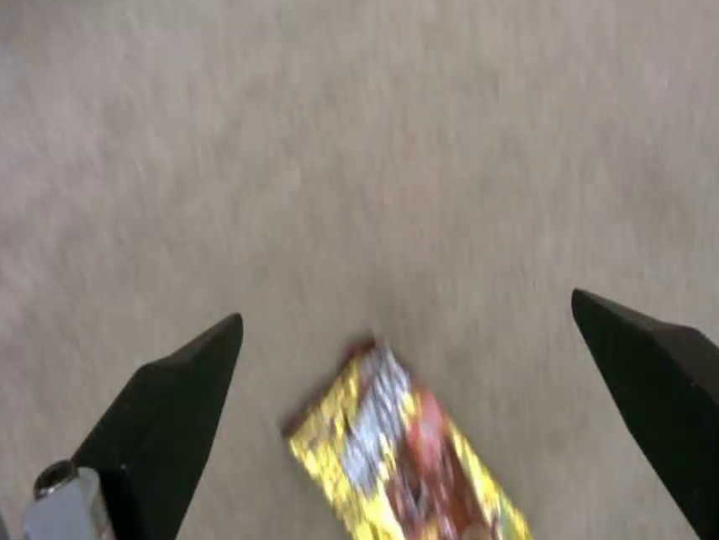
**Question:** I'm wondering how far the snack wrapper at 409,464 is from the spot at pixel 411,439.
**Answer:** 1.0 centimetres

**Question:** What's the depth to the carpet at 376,136?
**Answer:** 30.6 centimetres

**Question:** Of the spot at pixel 261,20 and the snack wrapper at 409,464, which lies nearer to the camera?
**Answer:** The snack wrapper at 409,464

**Question:** Please report the distance between the lens and the spot at pixel 425,66.
**Answer:** 32.5 centimetres

**Question:** From where this photo was taken, how far away is the spot at pixel 499,415?
**Answer:** 25.8 centimetres

**Question:** What's the range from the camera to the spot at pixel 389,140?
**Answer:** 30.6 centimetres

